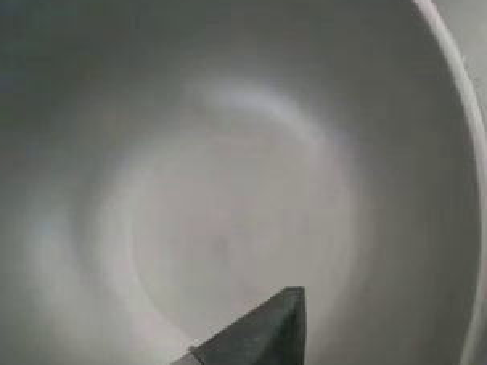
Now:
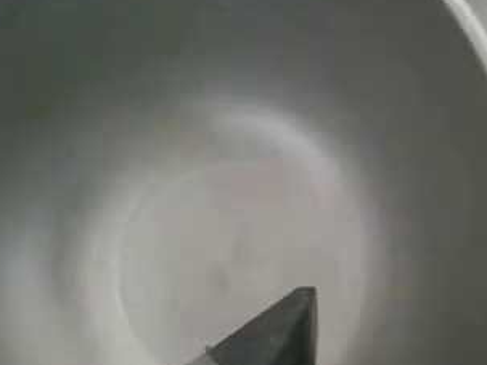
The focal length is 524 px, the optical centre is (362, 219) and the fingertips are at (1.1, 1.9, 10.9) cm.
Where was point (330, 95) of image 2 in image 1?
[317, 74]
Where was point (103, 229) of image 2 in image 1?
[115, 209]
